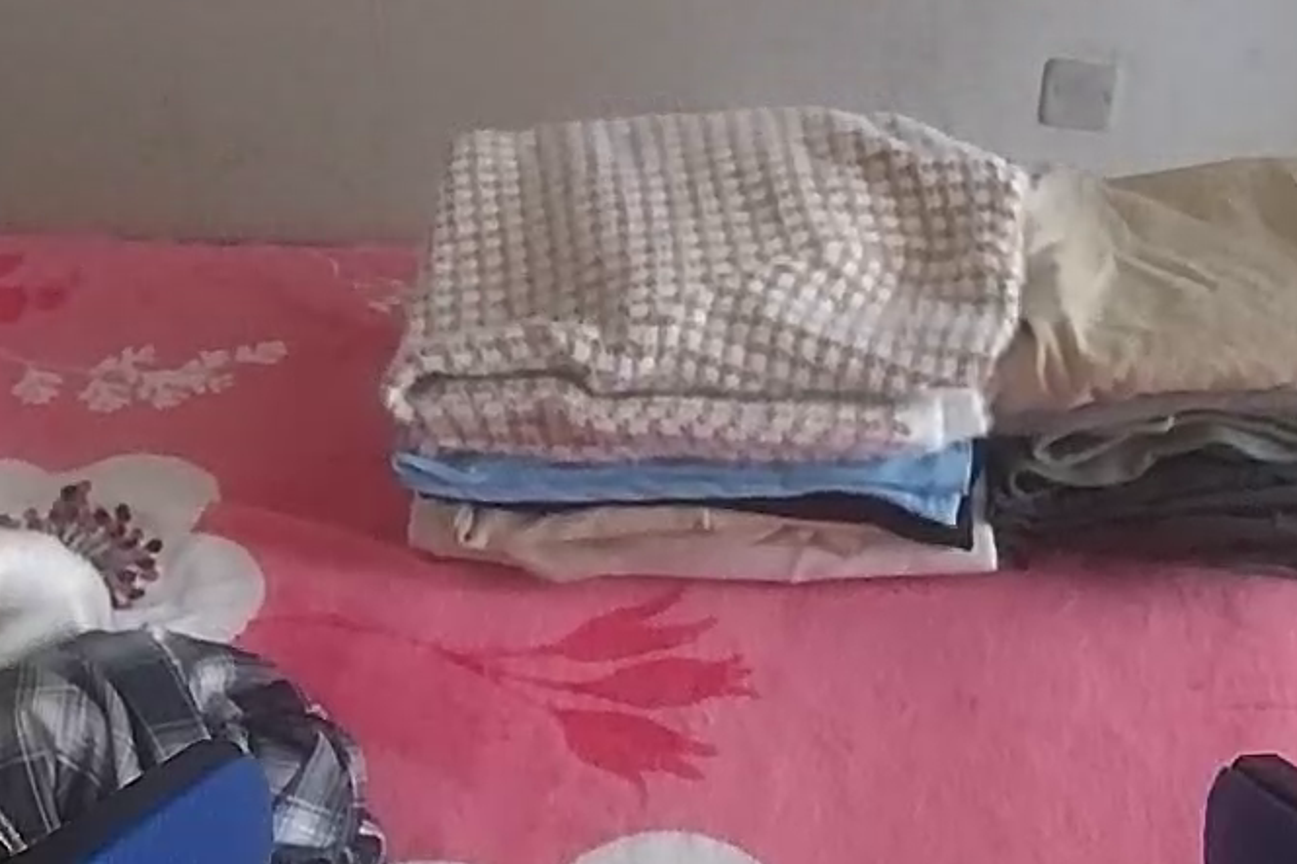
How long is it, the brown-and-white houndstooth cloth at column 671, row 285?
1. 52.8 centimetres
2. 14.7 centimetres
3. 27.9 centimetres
3
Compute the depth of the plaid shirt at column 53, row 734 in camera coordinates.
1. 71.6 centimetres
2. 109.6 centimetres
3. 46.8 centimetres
3
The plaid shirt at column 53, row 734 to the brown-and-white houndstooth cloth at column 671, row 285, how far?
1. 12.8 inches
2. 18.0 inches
1
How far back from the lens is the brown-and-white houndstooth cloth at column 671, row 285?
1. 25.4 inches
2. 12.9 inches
1
